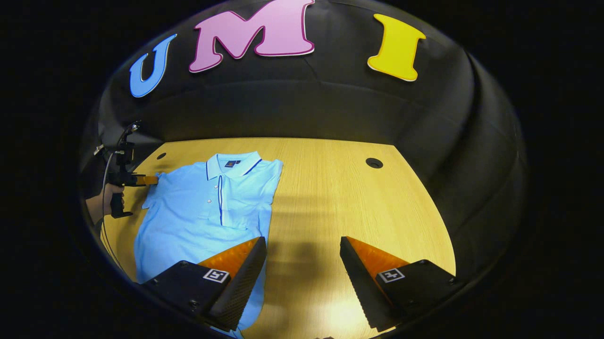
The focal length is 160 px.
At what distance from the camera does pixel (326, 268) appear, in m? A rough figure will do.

Roughly 0.18 metres from the viewpoint.

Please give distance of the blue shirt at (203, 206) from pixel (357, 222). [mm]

My estimate is 323 millimetres.

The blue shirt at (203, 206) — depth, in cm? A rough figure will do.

About 27 centimetres from the camera.

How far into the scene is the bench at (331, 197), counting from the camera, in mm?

Approximately 302 millimetres.

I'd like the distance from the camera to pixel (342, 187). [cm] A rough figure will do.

33 centimetres or so.

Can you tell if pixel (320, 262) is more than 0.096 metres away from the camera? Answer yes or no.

Yes.

